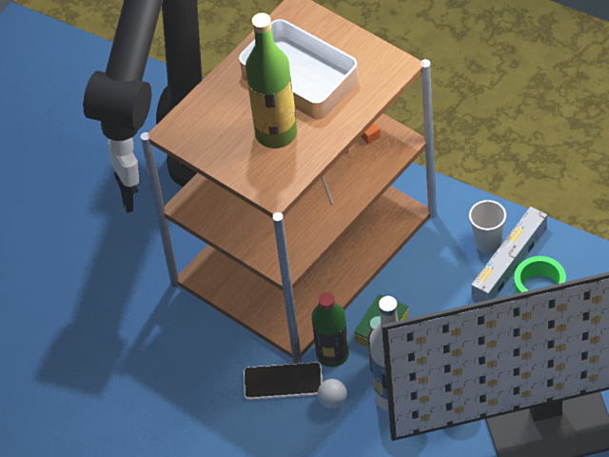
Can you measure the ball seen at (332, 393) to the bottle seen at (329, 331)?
0.11 m

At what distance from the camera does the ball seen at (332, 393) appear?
4.39 m

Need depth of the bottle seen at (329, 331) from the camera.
4.39 m

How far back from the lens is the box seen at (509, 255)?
4.56 m

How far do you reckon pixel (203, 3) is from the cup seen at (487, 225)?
1.89 m

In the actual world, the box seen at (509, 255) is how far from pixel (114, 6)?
2.09 m

